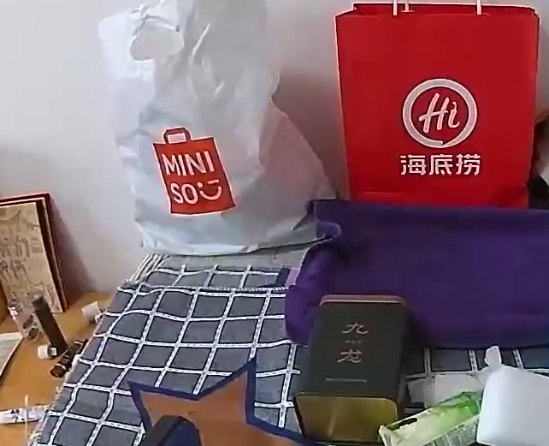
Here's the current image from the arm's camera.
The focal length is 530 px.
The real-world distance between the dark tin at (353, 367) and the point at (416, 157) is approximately 31.2 centimeters.
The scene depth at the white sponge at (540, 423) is 28.5 centimeters.
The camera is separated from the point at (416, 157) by 61.0 centimeters.
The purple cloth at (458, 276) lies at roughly 55.1 centimeters from the camera.
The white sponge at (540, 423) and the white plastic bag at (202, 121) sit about 42.8 centimeters from each other.
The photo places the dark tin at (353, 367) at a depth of 38.7 centimeters.
